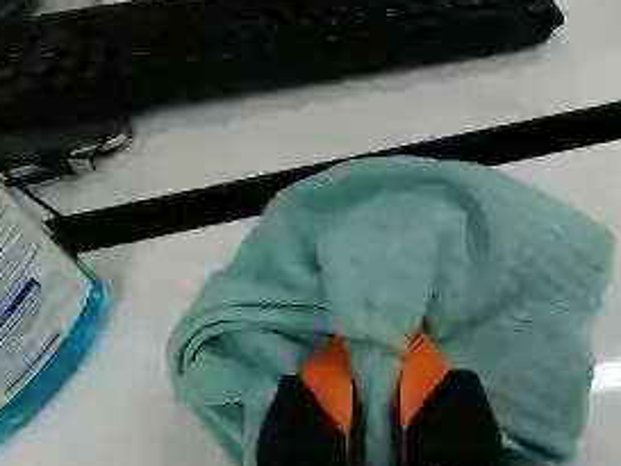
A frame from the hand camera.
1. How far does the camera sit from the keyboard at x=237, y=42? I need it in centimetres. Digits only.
38.1
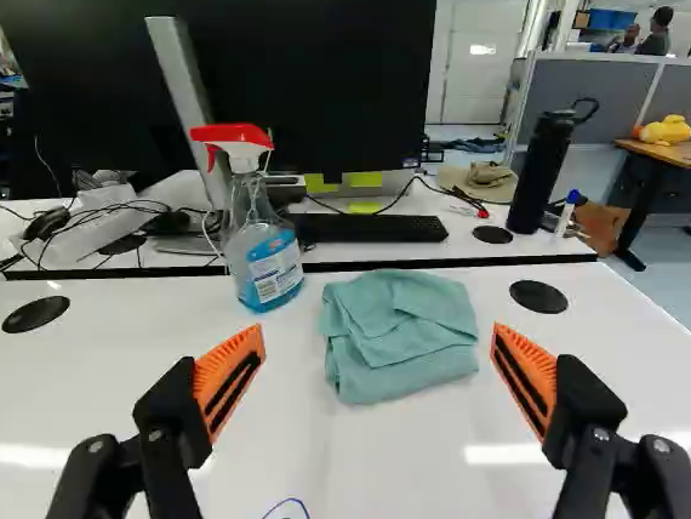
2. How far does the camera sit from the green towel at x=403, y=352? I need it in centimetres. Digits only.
37.1
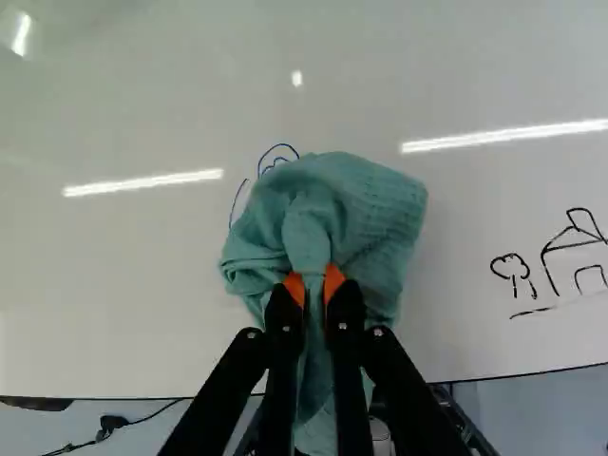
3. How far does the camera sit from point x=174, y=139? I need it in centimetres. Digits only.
24.6
